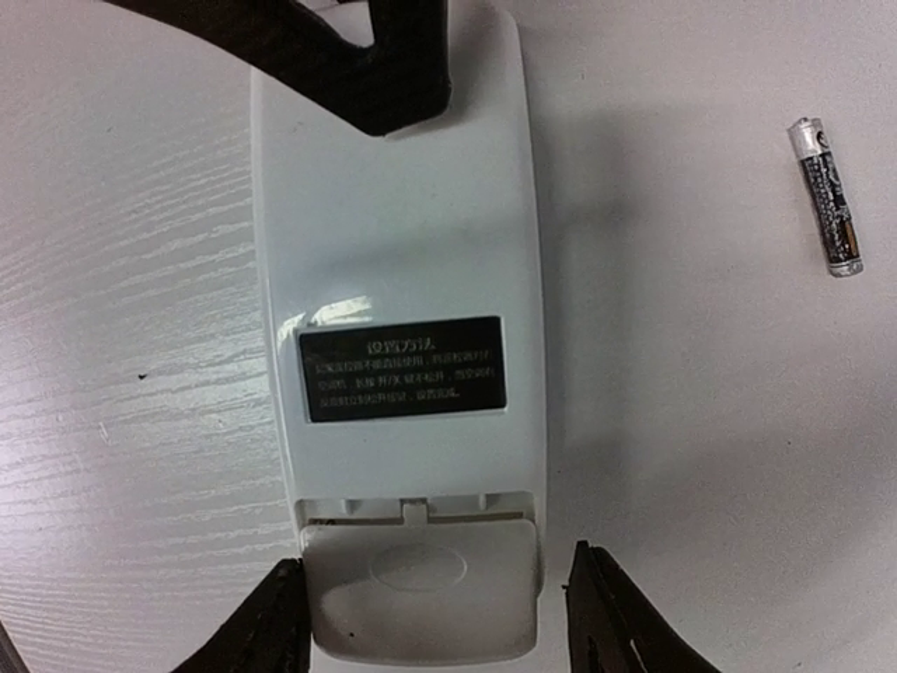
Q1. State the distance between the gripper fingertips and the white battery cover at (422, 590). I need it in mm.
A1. 4 millimeters.

